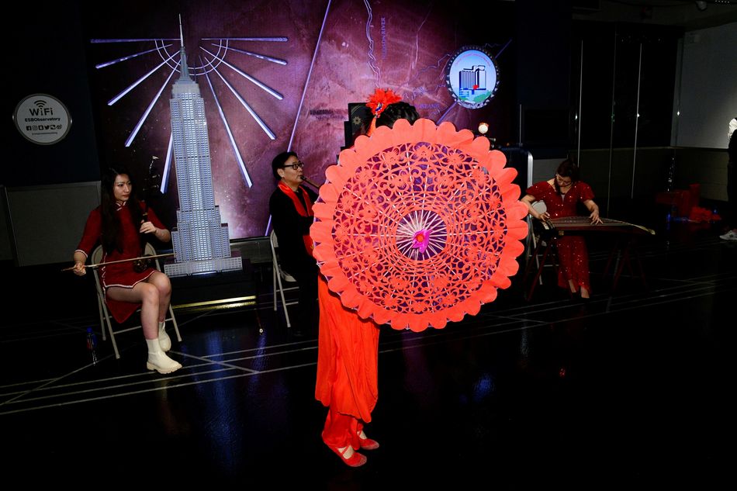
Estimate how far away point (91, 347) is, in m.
4.06
